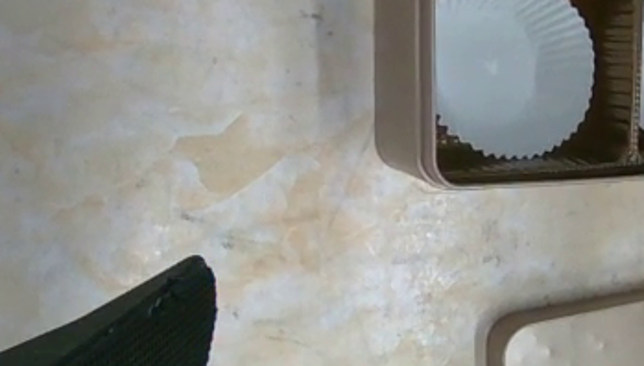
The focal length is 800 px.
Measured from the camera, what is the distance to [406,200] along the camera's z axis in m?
0.356

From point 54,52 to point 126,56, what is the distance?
2.5 centimetres

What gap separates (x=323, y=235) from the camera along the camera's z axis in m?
0.349

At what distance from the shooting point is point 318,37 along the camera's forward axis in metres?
0.334

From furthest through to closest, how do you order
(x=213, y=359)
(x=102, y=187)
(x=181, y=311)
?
(x=213, y=359) > (x=102, y=187) > (x=181, y=311)

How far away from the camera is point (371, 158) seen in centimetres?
34.9

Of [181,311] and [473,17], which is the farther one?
[473,17]

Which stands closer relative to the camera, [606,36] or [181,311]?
[181,311]

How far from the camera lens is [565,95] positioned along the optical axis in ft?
1.122

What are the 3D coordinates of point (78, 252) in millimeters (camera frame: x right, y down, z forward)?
(-92, 27, 325)

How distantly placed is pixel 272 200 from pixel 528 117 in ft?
0.379

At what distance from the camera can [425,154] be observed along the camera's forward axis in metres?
0.299

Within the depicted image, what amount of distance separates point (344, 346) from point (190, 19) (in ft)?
0.507

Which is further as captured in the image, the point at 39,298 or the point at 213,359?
the point at 213,359

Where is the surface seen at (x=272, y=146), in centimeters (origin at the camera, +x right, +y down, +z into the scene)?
(-1.9, -1.5, 33.7)

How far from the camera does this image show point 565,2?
0.330 m

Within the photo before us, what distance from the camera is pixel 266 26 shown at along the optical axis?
0.328 m

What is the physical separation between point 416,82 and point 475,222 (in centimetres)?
9.5

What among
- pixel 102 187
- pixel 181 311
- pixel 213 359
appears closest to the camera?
pixel 181 311

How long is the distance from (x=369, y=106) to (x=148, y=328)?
23.5 centimetres

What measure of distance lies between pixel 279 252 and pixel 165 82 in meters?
0.084

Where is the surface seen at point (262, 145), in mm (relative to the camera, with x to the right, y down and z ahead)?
(-23, -16, 336)

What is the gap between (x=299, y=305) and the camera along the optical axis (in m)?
0.352
